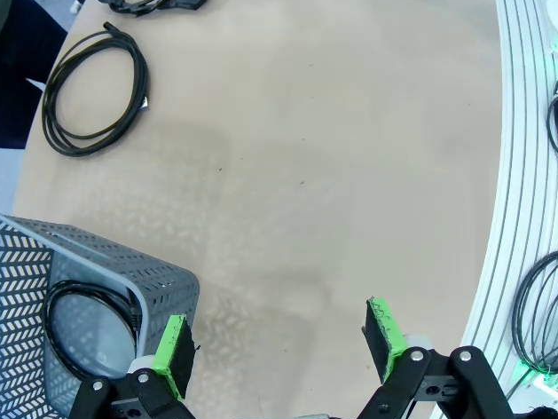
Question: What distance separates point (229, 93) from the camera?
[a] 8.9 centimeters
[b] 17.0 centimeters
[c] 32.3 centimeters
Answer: c

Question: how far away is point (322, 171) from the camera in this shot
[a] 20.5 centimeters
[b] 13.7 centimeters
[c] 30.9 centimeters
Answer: c

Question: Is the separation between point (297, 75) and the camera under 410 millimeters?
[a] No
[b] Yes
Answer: b

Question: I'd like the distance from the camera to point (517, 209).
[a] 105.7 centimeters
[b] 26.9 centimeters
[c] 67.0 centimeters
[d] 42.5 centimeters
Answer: d

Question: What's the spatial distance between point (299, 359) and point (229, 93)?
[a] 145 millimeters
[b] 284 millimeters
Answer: b

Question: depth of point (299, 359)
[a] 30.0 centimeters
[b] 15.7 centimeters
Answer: a

